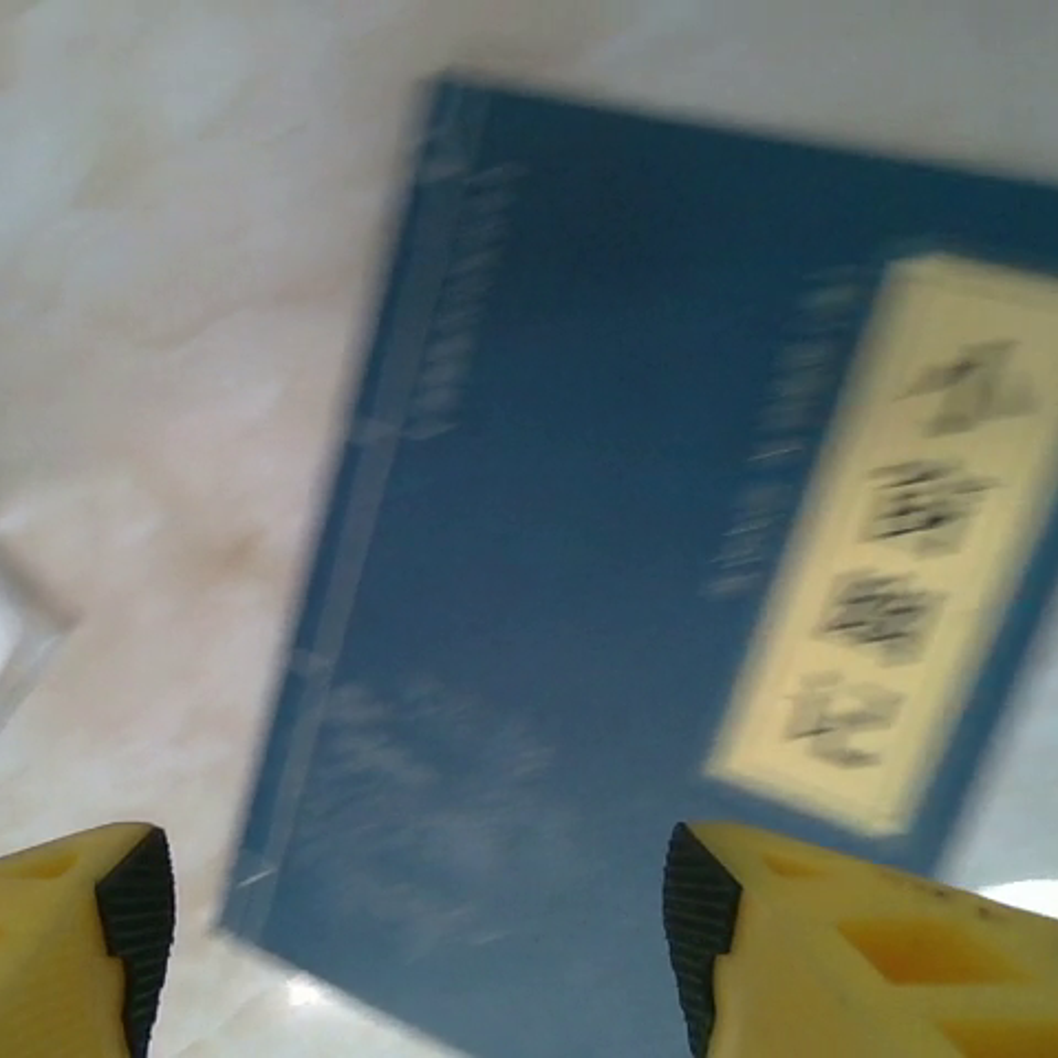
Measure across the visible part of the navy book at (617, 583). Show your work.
True size ≈ 12.3 cm
Endpoints: (328, 510), (1012, 683)
Size in the image = √((1012 - 328)² + (683 - 510)²) = 706 px
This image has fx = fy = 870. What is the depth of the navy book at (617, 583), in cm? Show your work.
Depth = focal length × true size / size in the image = 870 × 12.3 / 706 = 15.2 cm
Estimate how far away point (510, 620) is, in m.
0.163
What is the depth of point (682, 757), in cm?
15.6
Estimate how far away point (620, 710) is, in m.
0.159
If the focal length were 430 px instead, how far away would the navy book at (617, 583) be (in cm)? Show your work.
Depth = focal length × true size / size in the image = 430 × 12.3 / 706 = 7.5 cm
